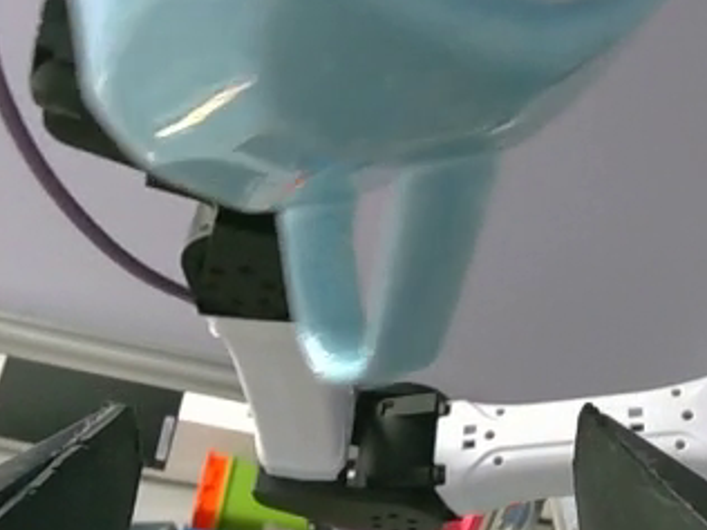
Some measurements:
| depth offset the spot at x=146, y=309 relative to the spot at x=280, y=486 | 289 mm |
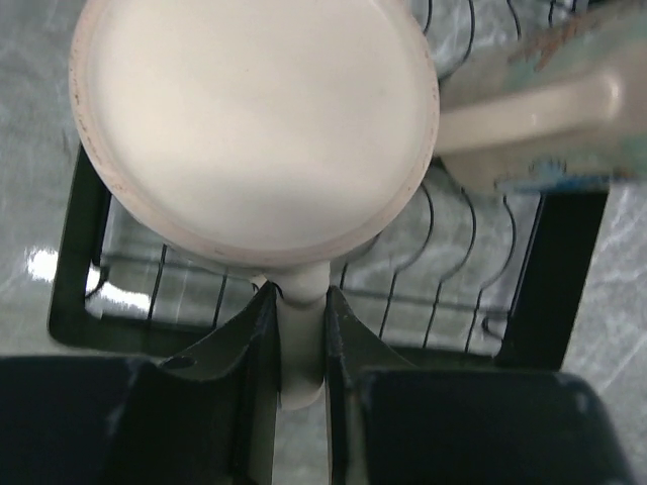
| depth offset the spot at x=51, y=352 relative to the spot at x=336, y=360 | 151 mm |
